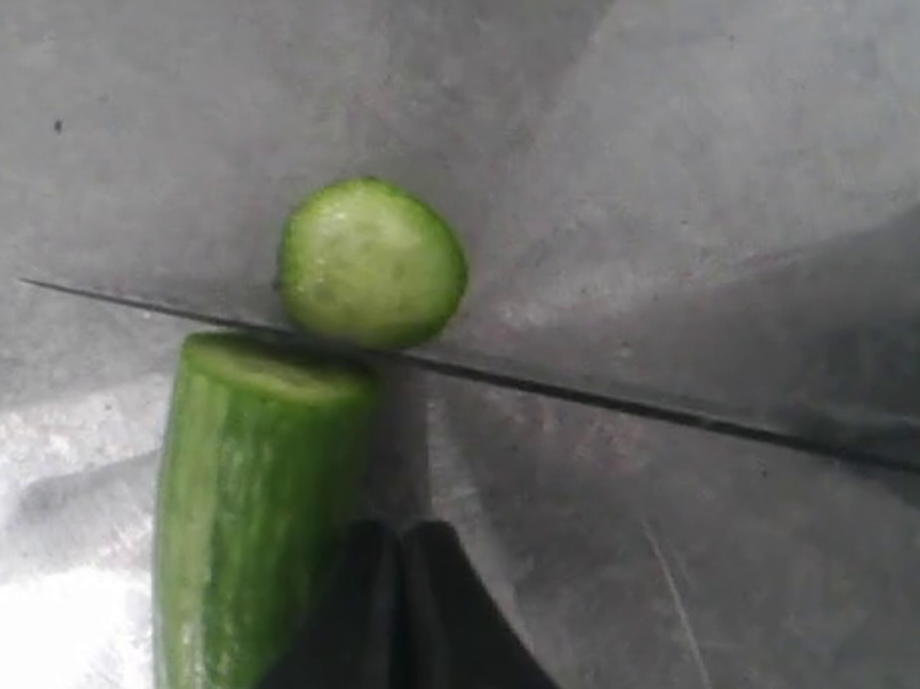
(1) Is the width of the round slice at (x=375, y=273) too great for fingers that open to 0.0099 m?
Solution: yes
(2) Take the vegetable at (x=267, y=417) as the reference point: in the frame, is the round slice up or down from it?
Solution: up
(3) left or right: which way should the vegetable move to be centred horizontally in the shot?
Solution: right
